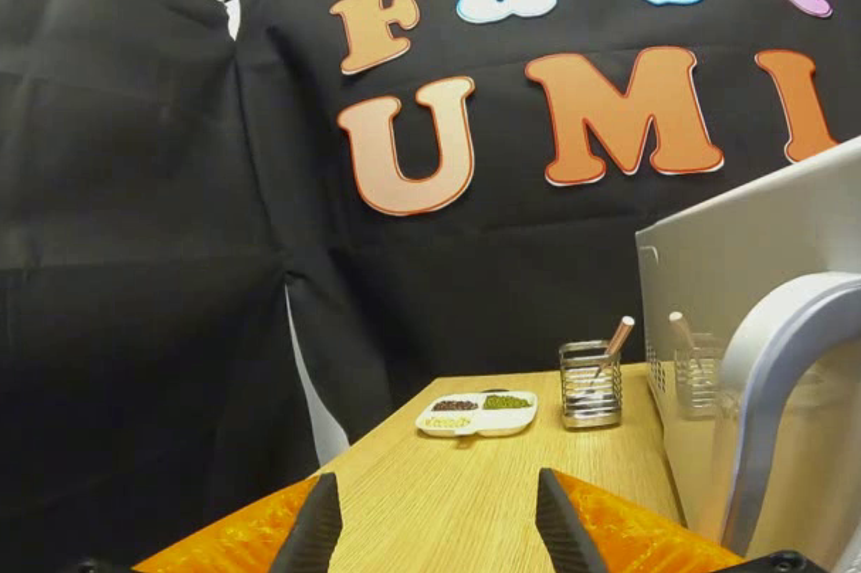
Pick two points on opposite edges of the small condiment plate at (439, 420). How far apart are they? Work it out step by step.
Physical span: about 15.9 cm
Edges: (421, 413), (535, 413)
Span in pixels = 535 - 421 = 114 px
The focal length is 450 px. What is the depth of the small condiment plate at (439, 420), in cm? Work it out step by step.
Depth = focal length * physical span / span in pixels = 450 * 15.9 / 114 = 62.8 cm
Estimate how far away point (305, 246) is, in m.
1.050
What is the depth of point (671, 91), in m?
0.751
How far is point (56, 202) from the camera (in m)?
0.527
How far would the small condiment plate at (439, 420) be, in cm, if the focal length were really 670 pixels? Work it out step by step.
Depth = focal length * physical span / span in pixels = 670 * 15.9 / 114 = 93.4 cm
